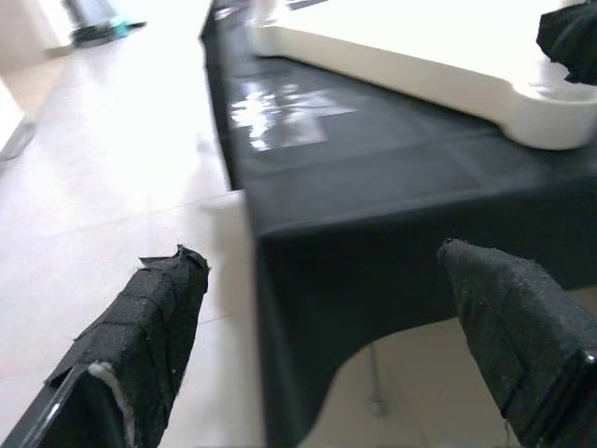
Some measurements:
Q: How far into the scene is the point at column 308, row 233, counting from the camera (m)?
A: 0.235
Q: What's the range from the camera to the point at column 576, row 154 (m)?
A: 0.264
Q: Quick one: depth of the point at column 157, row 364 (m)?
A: 0.073
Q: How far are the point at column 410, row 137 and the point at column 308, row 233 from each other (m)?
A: 0.129
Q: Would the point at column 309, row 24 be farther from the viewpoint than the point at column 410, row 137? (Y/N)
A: Y
